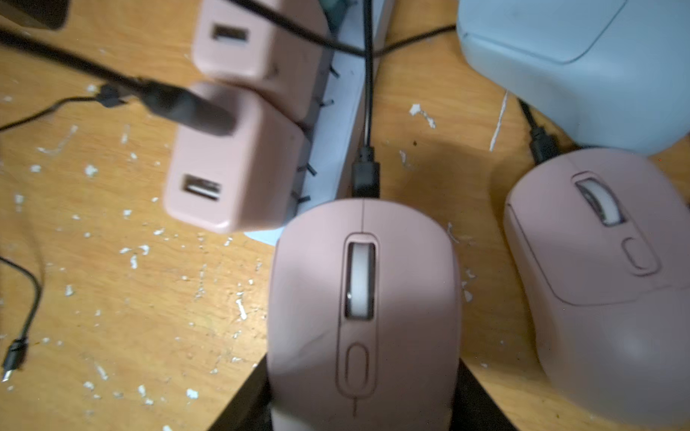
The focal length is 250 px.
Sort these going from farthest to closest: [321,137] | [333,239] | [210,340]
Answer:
1. [210,340]
2. [321,137]
3. [333,239]

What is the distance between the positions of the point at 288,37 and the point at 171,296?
0.525 ft

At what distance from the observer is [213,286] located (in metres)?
0.157

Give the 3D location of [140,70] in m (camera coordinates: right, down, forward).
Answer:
(-0.133, -0.089, 0.168)

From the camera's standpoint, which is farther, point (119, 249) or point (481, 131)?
point (119, 249)

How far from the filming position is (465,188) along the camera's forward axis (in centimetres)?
12.7

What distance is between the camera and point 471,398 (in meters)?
0.068

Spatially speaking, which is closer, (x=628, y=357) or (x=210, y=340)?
(x=628, y=357)

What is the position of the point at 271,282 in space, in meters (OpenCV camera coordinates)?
(-0.021, 0.018, 0.073)

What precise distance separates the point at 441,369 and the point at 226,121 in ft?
0.273

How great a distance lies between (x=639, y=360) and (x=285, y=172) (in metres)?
0.140

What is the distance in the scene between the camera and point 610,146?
102mm

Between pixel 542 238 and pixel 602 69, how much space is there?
0.061 meters

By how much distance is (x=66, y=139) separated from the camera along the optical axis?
0.593 feet

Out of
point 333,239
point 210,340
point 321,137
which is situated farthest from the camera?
point 210,340

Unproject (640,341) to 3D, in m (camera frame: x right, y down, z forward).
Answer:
(0.101, 0.040, 0.084)

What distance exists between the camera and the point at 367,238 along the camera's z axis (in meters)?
0.069

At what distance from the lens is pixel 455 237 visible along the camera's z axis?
12.8cm

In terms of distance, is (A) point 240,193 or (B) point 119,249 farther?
(B) point 119,249

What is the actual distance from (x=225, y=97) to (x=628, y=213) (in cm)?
14.1

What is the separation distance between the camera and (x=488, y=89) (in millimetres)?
125

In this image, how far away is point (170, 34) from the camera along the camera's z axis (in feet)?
0.538

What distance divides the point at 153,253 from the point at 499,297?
20.5 cm
